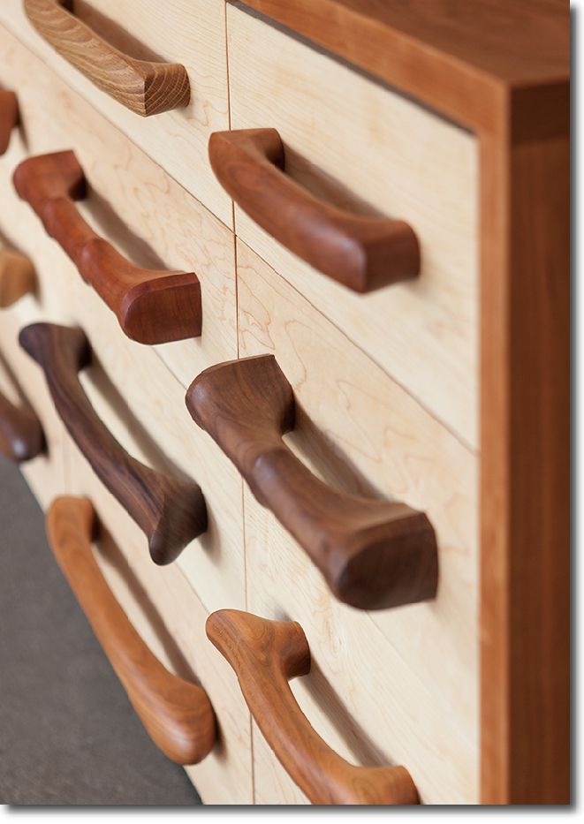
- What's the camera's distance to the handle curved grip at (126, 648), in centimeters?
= 74.8
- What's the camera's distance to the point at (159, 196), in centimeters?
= 65.4
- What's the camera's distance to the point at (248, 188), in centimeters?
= 51.3
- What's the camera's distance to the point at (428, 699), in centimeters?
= 52.1
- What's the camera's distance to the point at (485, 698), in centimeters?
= 48.8
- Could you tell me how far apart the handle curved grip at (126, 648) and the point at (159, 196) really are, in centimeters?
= 19.4
